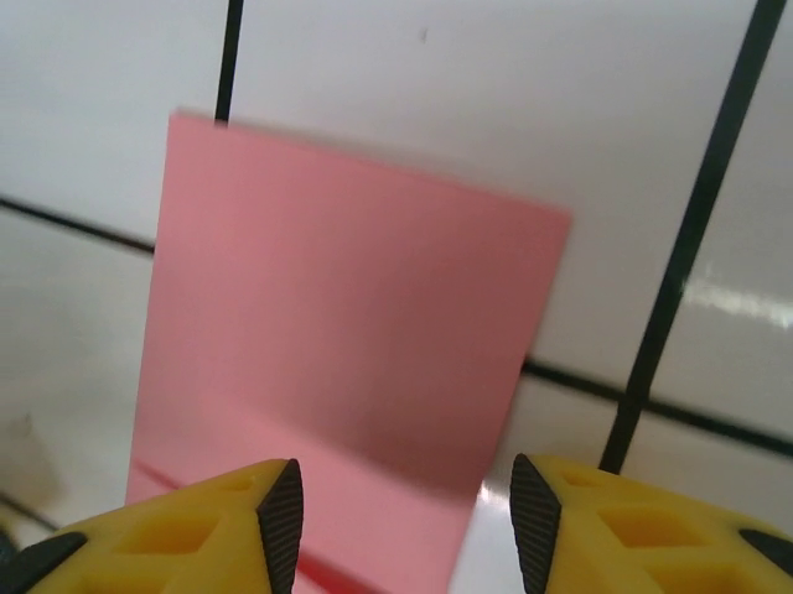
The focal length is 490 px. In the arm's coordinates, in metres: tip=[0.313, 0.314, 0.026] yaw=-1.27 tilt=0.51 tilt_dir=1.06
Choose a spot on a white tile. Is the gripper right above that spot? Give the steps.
White tile: pixel (576, 104)
Where the gripper would land: (430, 454)
Error right in the picture ≈ 0.030 m
Error up in the picture ≈ 0.068 m
Picture right, in the arm's axes = (cos(yaw), sin(yaw)) = (cos(-1.27), sin(-1.27)) = (0.296, -0.955)
Picture up, in the arm's axes = (-sin(yaw), cos(yaw)) = (0.955, 0.296)
Move = error right × picture right + error up × picture up = 0.030 × (0.296, -0.955) + 0.068 × (0.955, 0.296) = (0.074, -0.009) m
Target = tip + move = (0.313, 0.314) + (0.074, -0.009) = (0.387, 0.305) m
Length of the move = √(0.074² + (-0.009)²) = 0.075 m
Lined up (within 0.02 m)? 0.075 ≥ 0.02, so no
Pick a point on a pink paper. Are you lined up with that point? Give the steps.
Pink paper: pixel (345, 306)
Where the gripper would land: (430, 454)
Error right in the picture ≈ -0.018 m
Error up in the picture ≈ 0.032 m
Picture right, in the arm's axes = (cos(yaw), sin(yaw)) = (cos(-1.27), sin(-1.27)) = (0.296, -0.955)
Picture up, in the arm's axes = (-sin(yaw), cos(yaw)) = (0.955, 0.296)
Move = error right × picture right + error up × picture up = -0.018 × (0.296, -0.955) + 0.032 × (0.955, 0.296) = (0.025, 0.027) m
Target = tip + move = (0.313, 0.314) + (0.025, 0.027) = (0.338, 0.341) m
Length of the move = √(0.025² + 0.027²) = 0.037 m
Lined up (within 0.02 m)? 0.037 ≥ 0.02, so no
